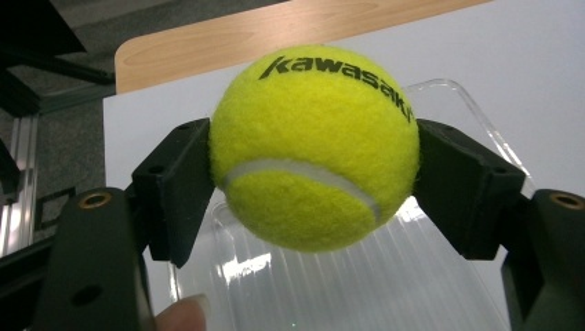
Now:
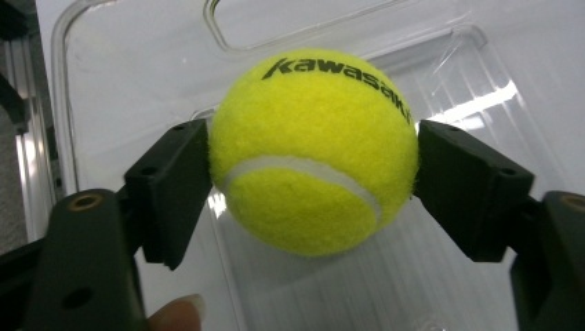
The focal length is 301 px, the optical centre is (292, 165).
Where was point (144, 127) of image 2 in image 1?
hidden
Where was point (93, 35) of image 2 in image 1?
[143, 145]
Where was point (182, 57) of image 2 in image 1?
hidden
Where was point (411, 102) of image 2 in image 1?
hidden
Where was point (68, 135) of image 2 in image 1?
hidden
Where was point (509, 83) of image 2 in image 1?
hidden
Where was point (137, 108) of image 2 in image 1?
hidden
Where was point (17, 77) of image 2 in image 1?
[19, 151]
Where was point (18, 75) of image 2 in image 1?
[21, 148]
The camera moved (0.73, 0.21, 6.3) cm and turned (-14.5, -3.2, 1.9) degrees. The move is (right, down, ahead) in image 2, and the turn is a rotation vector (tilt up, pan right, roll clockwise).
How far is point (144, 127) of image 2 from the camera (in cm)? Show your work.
Match in image 1: hidden, so can't triangulate
Depth ≈ 15.3 cm
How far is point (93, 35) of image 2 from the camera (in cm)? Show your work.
Match in image 1: (143, 145)
Lens distortion: small
Corrected for the turn = (143, 145) rotated by (14.5, 3.2, -1.9) degrees = (155, 72)
Shift in x = 155 − 93 = 62 px
Pixels from centre = 155 − 292 = -137 px
Depth = (focal length × move right − pixels from centre × move ahead) ÷ shift = (301 × 0.73 − (-137) × 6.3) ÷ 62 = (219.73 − (-863.1)) ÷ 62 = 1082.83 ÷ 62 = 17.5 cm
